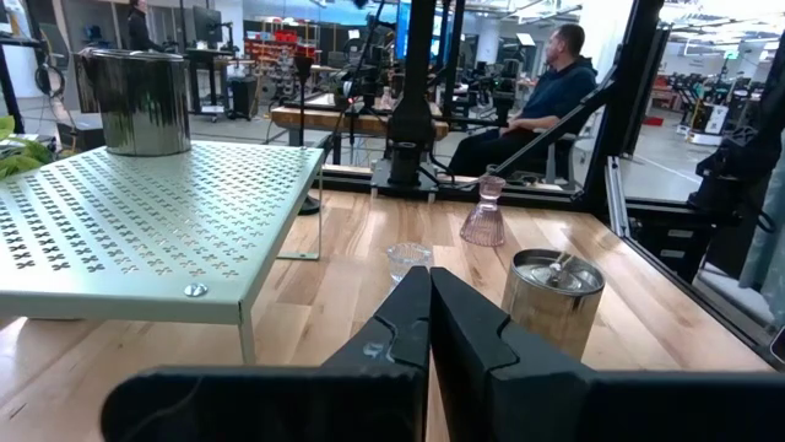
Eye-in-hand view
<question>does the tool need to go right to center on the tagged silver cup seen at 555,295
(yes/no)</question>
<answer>yes</answer>
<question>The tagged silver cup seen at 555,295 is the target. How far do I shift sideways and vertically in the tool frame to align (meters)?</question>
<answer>0.11 right, then 0.10 down</answer>
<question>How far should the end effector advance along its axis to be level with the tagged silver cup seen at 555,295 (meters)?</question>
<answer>0.17</answer>
